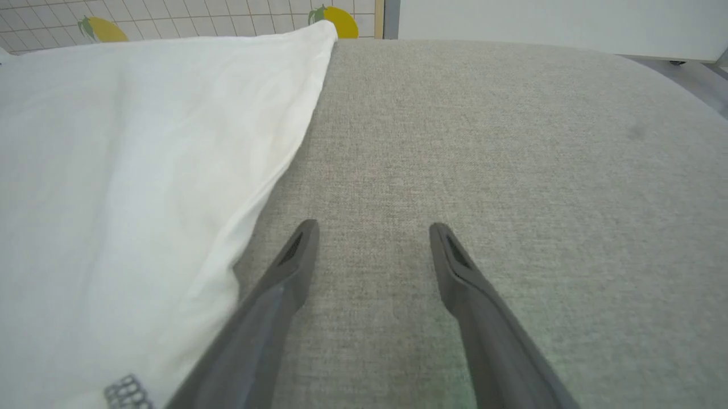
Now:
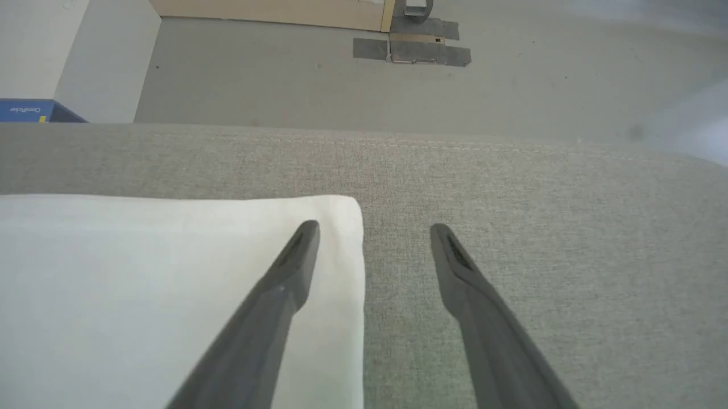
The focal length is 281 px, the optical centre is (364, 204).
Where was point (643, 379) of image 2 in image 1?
[493, 60]
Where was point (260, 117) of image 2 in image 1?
hidden
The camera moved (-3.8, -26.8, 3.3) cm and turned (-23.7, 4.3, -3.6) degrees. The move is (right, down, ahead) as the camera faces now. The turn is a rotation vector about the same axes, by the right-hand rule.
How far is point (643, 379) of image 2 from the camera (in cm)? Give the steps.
Match in image 1: (493, 60)
Lens distortion: too large to triangulate
Depth by eye ≈ 12.7 cm
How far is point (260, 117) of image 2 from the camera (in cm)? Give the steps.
Match in image 1: hidden, so can't triangulate
Depth by eye ≈ 54.5 cm
